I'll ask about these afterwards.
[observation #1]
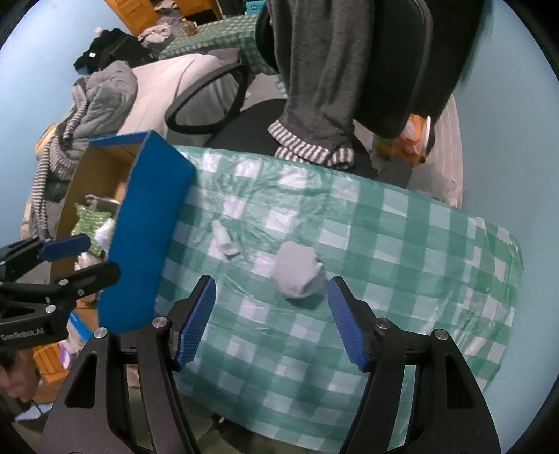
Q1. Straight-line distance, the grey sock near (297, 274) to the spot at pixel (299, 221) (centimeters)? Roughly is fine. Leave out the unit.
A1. 8

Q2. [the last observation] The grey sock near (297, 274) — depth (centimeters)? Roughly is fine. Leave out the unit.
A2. 22

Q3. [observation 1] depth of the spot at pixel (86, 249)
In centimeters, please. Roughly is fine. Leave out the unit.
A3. 16

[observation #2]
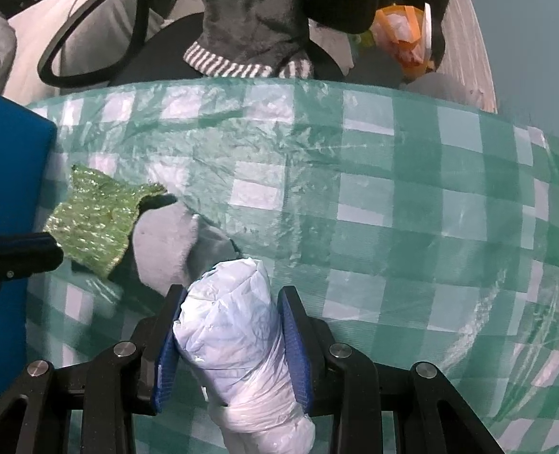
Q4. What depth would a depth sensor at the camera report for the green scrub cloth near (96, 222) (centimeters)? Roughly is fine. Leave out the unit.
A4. 17

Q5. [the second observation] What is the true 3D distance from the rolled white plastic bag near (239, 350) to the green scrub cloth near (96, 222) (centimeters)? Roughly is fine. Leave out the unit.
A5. 14

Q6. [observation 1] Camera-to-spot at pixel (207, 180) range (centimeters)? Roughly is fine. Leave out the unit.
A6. 32

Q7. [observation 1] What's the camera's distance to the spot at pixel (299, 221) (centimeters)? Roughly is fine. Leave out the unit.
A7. 27

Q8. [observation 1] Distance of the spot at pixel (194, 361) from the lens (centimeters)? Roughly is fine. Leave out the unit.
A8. 26

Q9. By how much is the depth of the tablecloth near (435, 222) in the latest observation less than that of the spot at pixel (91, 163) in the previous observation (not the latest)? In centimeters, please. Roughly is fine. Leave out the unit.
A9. 14

